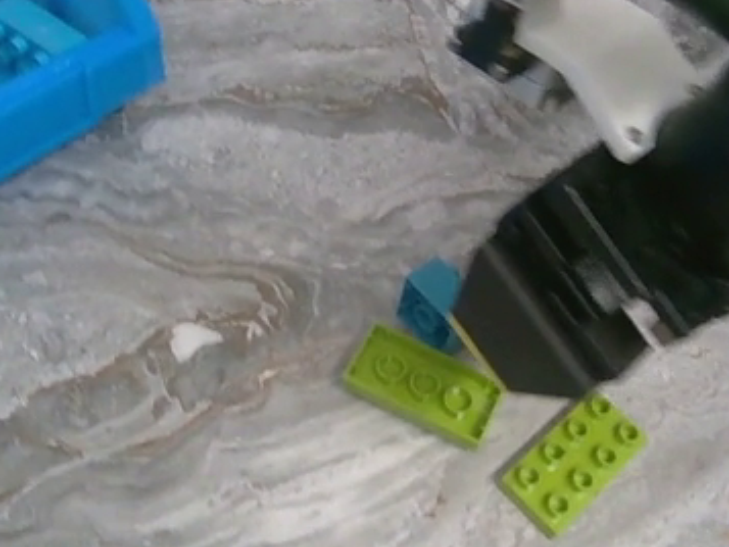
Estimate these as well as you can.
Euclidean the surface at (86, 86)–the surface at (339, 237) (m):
0.13
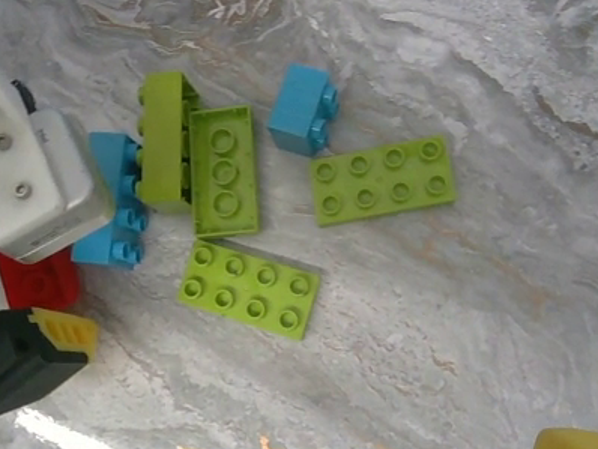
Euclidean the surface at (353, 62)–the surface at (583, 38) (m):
0.11
